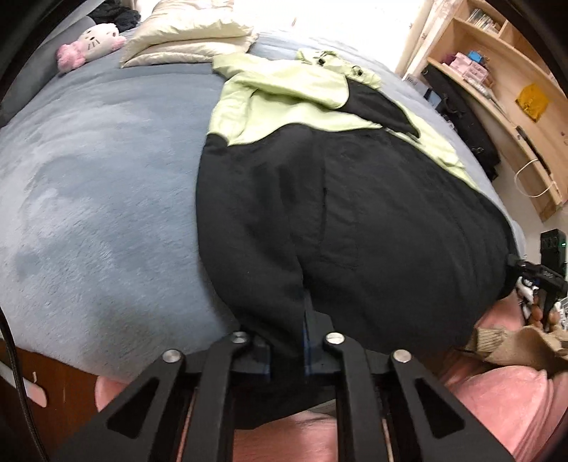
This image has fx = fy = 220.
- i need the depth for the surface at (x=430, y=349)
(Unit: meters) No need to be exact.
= 0.12
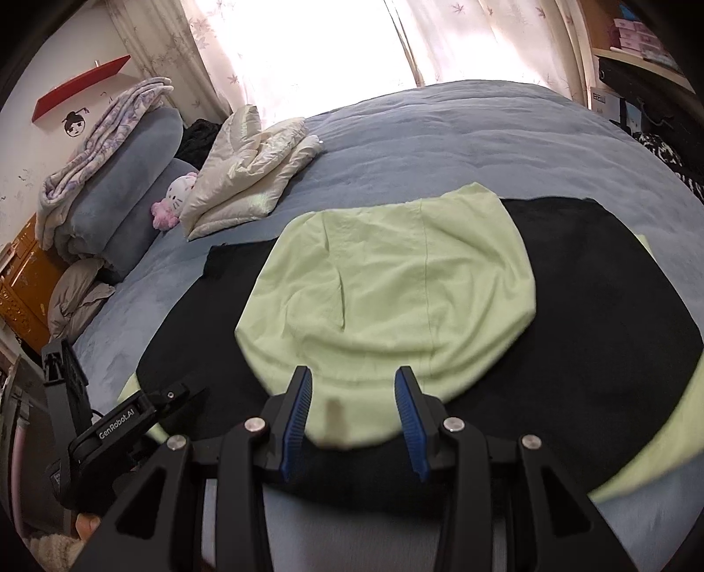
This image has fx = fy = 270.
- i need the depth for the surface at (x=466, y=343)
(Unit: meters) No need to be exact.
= 0.16
